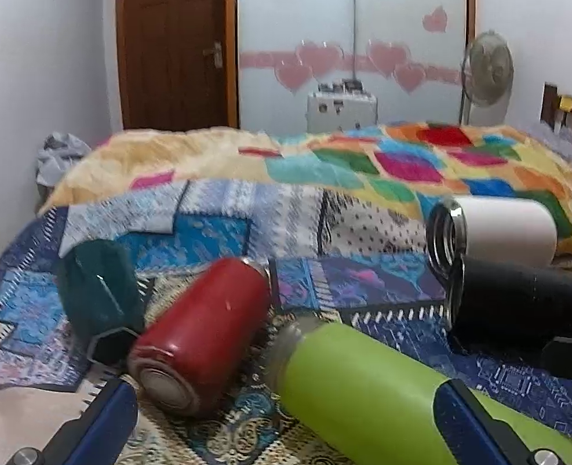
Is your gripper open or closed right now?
My gripper is open, with its two fingers spread apart.

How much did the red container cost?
I can't tell what the red container cost from a photo.

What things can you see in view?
I can see several cups or tumblers in different colours, patterned bedding, a fan, a door and a cabinet with heart decorations.

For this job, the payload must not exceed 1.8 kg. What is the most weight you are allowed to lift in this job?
The most I am allowed to lift in this job is 1.8 kg.

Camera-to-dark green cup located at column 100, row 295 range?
Its depth is about 22.5 centimeters.

